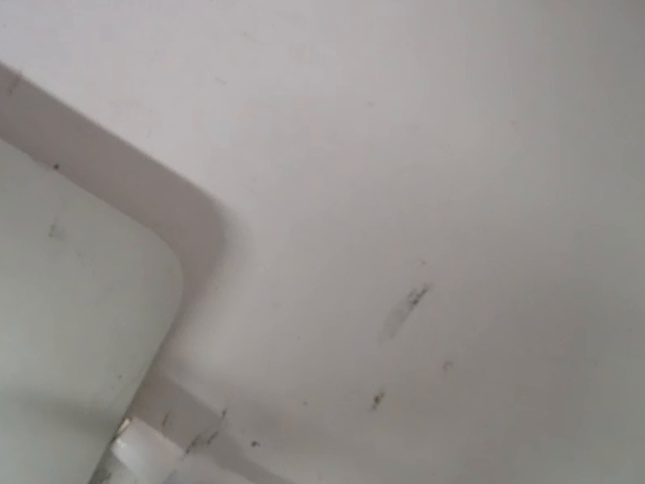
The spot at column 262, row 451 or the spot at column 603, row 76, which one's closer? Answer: the spot at column 262, row 451
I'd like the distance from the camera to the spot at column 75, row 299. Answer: about 9.1 centimeters
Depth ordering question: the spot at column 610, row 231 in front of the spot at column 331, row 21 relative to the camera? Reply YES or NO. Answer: NO
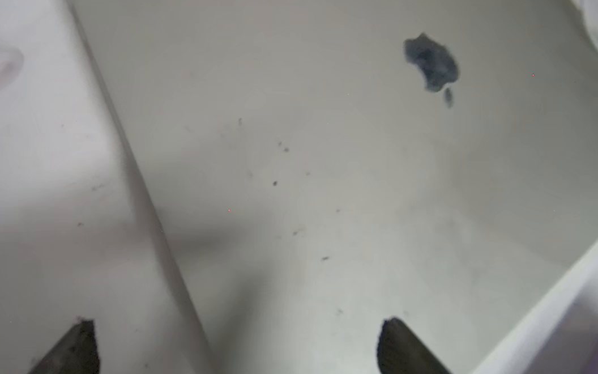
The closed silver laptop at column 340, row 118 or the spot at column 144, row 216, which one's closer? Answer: the spot at column 144, row 216
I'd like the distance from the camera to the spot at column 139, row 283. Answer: about 12.7 centimeters
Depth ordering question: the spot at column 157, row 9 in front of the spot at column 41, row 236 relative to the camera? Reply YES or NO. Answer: NO
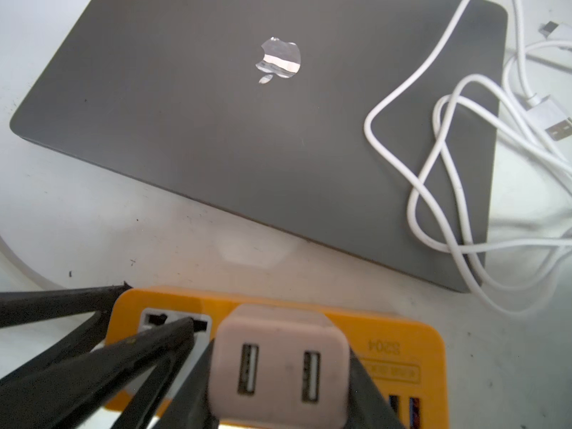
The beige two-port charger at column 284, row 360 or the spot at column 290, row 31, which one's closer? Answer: the beige two-port charger at column 284, row 360
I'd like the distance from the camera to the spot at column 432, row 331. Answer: about 11.1 centimeters
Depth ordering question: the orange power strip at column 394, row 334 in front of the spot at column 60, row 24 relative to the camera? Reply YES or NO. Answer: YES
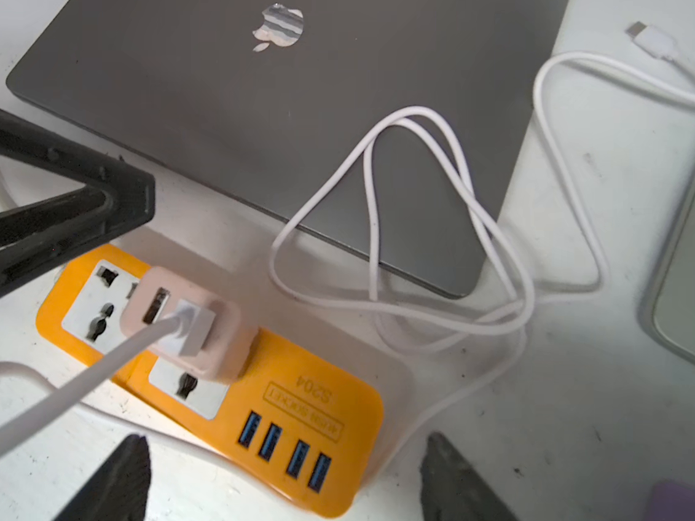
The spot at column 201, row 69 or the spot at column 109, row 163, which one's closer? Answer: the spot at column 109, row 163
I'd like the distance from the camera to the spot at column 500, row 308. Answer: about 21.5 centimeters
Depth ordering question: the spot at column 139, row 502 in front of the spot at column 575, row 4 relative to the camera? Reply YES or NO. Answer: YES
